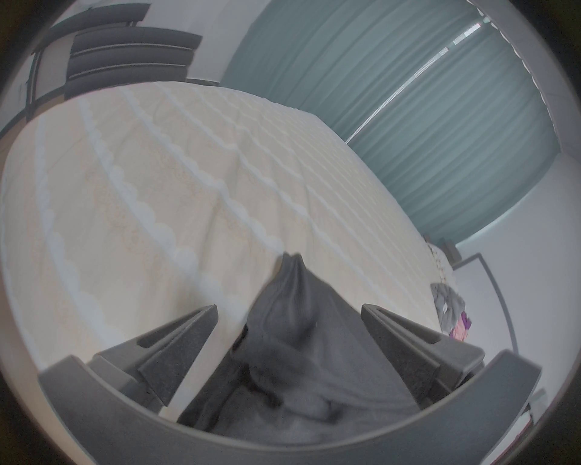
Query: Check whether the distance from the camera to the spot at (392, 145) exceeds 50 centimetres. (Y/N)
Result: Y.
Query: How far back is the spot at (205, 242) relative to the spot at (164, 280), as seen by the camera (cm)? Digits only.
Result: 3.3
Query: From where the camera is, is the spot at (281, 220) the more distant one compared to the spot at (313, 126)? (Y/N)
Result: N.
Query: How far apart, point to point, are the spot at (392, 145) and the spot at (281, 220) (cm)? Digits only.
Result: 151.8
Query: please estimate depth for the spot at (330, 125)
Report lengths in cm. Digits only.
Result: 125.4
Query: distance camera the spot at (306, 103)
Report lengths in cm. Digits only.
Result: 121.9
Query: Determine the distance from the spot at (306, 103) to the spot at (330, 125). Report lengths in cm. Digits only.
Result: 32.4
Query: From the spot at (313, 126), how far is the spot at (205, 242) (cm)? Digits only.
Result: 81.9
